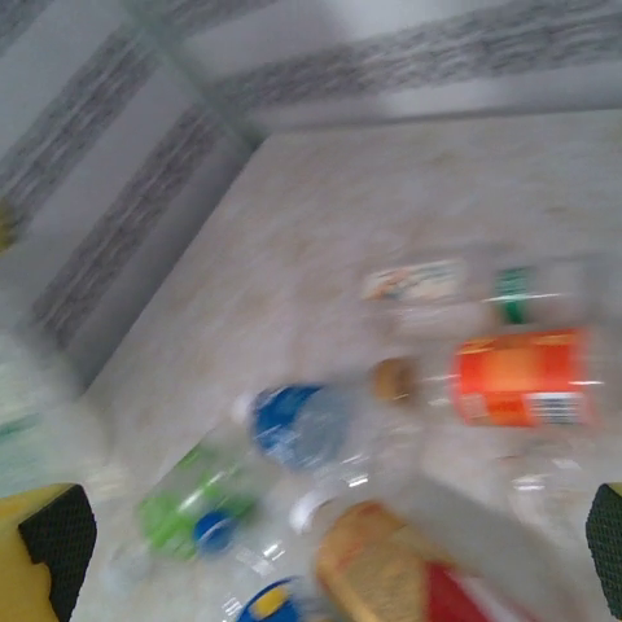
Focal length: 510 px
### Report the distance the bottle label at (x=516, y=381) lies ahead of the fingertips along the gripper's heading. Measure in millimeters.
176mm more.

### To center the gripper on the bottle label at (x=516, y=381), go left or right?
right

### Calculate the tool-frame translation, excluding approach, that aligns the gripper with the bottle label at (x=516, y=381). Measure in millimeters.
The gripper should go 101mm to the right and 87mm down.

